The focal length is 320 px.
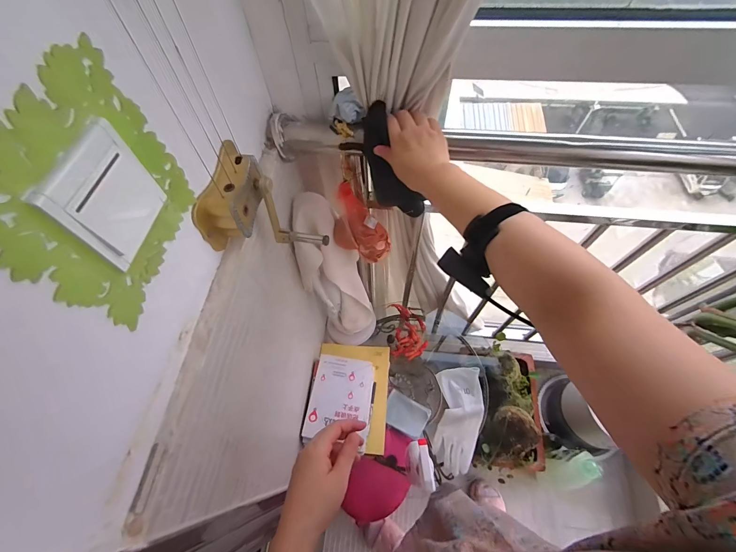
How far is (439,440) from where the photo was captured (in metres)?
0.869

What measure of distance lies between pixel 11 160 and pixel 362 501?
1167 mm

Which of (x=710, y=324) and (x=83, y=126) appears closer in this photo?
(x=83, y=126)

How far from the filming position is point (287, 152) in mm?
549

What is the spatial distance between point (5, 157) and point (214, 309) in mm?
238

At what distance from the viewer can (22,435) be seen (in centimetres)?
26.9

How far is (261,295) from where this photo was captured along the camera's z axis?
1.664 ft

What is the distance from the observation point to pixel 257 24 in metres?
0.448

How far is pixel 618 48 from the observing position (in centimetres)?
44.9

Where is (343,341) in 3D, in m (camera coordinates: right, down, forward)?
(-0.078, 0.207, 1.025)

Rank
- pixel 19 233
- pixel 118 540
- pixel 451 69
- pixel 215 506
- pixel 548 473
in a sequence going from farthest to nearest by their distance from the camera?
pixel 548 473 → pixel 451 69 → pixel 215 506 → pixel 118 540 → pixel 19 233

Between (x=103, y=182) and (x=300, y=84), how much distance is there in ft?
1.233

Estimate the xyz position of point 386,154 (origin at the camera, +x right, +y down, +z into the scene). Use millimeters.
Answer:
(28, -189, 503)

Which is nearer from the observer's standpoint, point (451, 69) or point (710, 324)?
point (451, 69)

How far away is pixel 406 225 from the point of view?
766 millimetres

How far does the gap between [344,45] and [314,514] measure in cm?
57.1

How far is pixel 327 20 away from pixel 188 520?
0.613 m

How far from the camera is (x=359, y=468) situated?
3.463 feet

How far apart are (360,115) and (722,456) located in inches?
21.29

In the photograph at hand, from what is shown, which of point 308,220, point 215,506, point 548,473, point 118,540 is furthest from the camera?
point 548,473

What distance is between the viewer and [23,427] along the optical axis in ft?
0.887

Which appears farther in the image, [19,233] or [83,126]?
[83,126]

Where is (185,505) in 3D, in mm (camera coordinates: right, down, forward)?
(-198, 249, 351)
